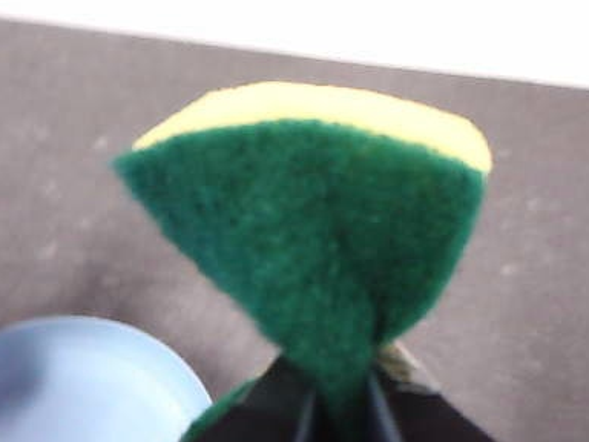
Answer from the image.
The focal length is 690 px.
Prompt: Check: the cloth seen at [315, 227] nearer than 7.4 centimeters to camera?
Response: no

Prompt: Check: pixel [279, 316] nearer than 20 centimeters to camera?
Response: yes

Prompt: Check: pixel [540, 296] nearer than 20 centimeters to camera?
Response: no

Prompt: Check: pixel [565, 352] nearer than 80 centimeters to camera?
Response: yes

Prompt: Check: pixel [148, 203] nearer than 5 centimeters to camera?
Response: no

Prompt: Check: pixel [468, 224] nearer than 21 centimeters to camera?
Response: yes

